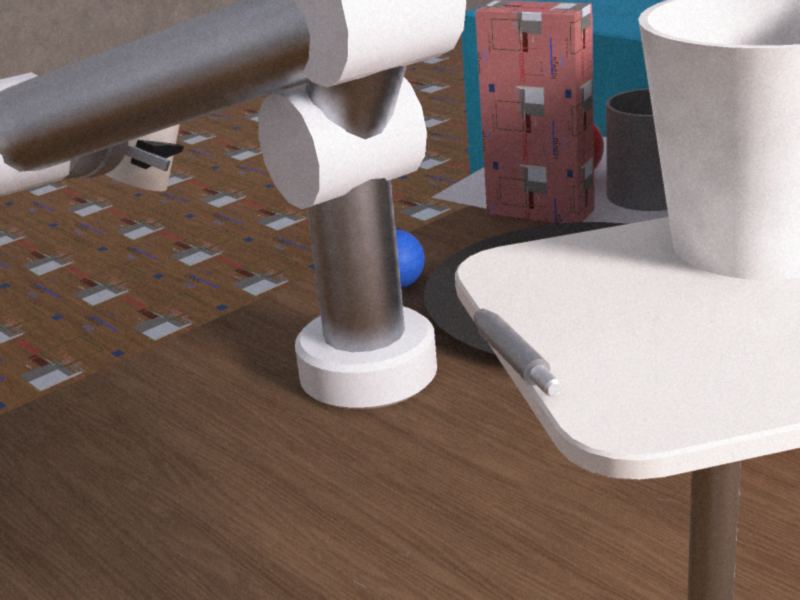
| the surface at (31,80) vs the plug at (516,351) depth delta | 39.5 cm |
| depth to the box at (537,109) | 98.9 cm |
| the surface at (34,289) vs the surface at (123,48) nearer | The surface at (123,48) |
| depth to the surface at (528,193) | 102.9 cm |
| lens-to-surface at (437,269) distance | 92.7 cm |
